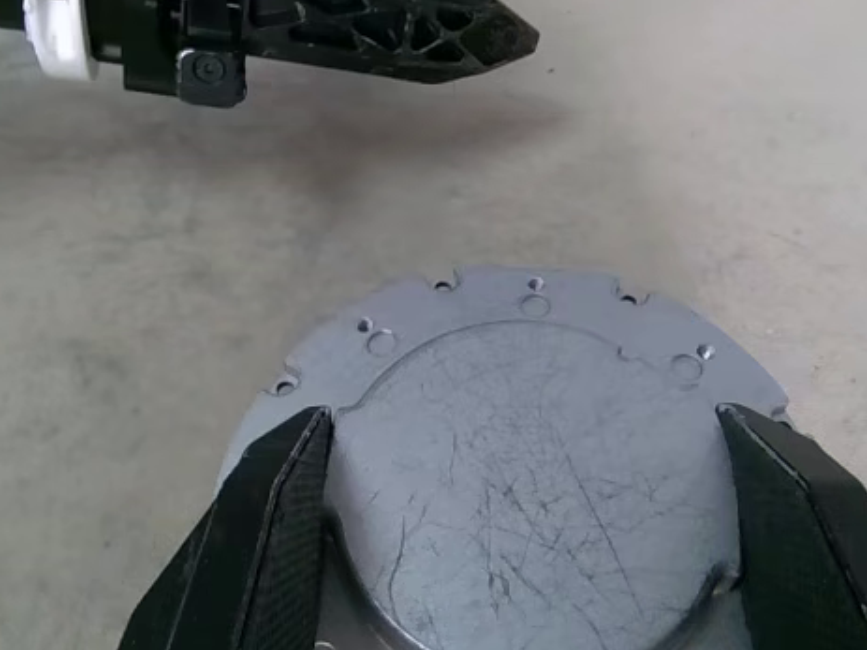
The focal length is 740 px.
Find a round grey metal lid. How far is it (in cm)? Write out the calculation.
Location: (532, 491)
Endpoints: (345, 313), (699, 606)
Apparent size = sqrt((699 - 345)^2 + (606 - 313)^2) = 460 px
True size: about 6.7 cm
Distance = focal length * true size / apparent size = 740 * 6.7 / 460 = 10.8 cm
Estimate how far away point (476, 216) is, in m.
0.20
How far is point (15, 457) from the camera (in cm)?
14.9
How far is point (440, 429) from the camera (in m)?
0.11
